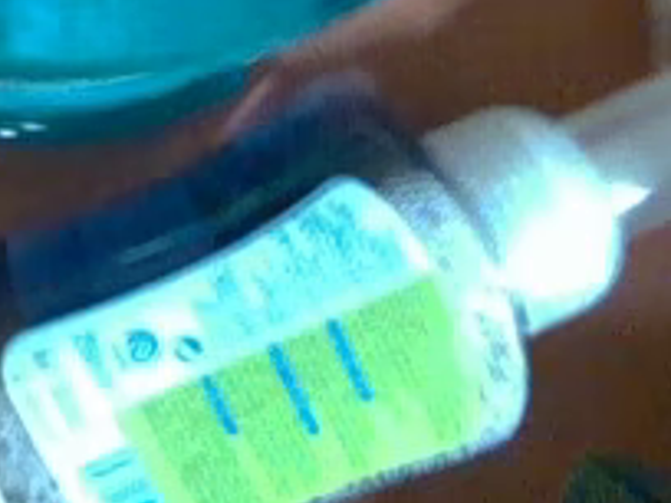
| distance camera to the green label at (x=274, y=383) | 199 millimeters |
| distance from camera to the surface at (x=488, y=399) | 211 millimeters |
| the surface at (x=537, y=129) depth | 210 millimeters |
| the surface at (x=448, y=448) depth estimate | 212 millimeters |
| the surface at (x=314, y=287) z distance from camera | 197 millimeters |
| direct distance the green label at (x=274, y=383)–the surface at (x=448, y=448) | 35 millimeters |
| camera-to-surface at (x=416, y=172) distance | 204 millimeters |
